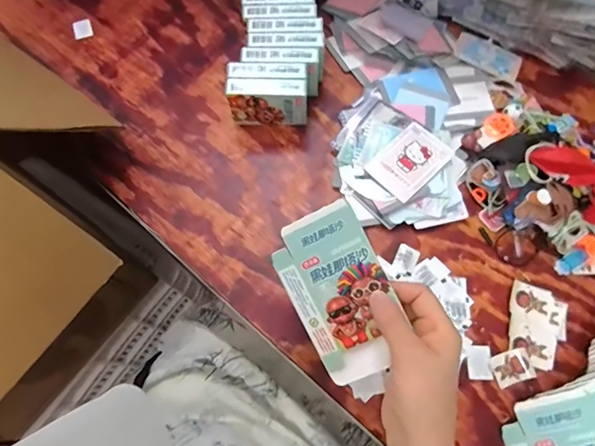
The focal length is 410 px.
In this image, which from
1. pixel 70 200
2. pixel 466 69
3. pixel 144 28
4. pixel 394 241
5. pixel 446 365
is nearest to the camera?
pixel 446 365

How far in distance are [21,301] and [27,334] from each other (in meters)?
0.031

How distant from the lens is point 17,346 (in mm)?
359

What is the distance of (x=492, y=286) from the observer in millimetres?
438

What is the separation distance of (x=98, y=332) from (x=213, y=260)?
1.085 feet

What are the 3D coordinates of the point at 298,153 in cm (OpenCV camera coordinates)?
(0.2, -8.6, 50.5)

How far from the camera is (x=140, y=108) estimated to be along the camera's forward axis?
0.530 m

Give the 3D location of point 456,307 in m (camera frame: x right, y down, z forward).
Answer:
(0.168, 0.089, 0.431)

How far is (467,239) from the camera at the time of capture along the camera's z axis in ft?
1.511

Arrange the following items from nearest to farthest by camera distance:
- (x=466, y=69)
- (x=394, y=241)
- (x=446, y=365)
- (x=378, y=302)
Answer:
(x=446, y=365) → (x=378, y=302) → (x=394, y=241) → (x=466, y=69)

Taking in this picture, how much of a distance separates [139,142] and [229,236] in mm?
173

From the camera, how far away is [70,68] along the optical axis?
55.2 centimetres

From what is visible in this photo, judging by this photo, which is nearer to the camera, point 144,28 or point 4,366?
point 4,366

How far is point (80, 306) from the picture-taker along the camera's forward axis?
15.90 inches

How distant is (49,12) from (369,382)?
25.72 inches

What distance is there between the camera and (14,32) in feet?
1.890

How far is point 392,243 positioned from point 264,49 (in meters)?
0.272

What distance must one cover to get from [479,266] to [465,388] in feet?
0.420

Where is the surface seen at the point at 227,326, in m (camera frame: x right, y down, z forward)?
(-0.089, 0.131, 0.519)

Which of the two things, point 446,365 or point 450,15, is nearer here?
point 446,365

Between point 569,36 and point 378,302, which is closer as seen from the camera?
point 378,302

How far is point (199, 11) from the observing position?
596mm

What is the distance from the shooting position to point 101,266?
15.96 inches
